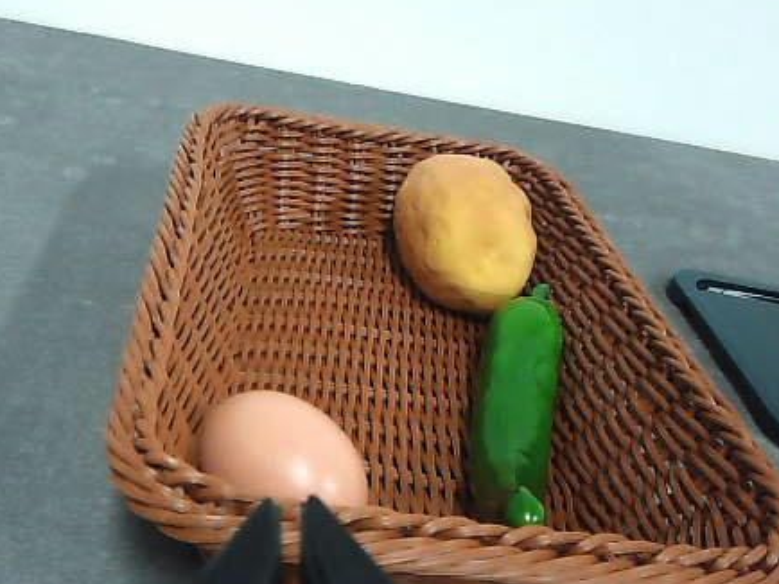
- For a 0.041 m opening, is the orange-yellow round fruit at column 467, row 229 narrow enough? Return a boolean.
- False
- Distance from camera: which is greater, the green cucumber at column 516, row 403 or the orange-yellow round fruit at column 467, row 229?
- The orange-yellow round fruit.
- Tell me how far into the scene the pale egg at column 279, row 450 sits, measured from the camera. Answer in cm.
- 23.8 cm.
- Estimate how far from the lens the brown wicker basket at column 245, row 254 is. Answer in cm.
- 40.3 cm.
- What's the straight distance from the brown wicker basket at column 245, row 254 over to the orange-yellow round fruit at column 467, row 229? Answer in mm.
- 109 mm.
